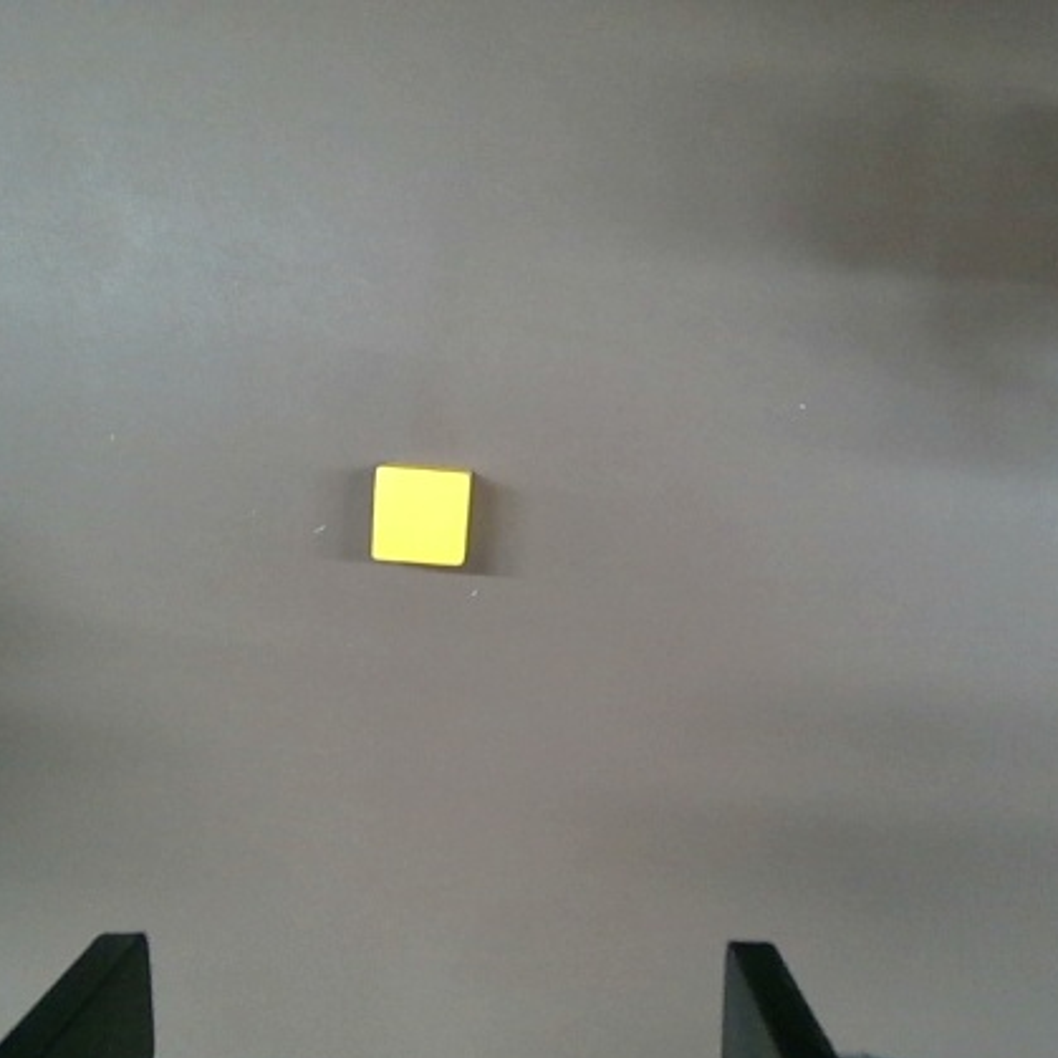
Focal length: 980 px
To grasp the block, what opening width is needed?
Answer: 4.9 cm
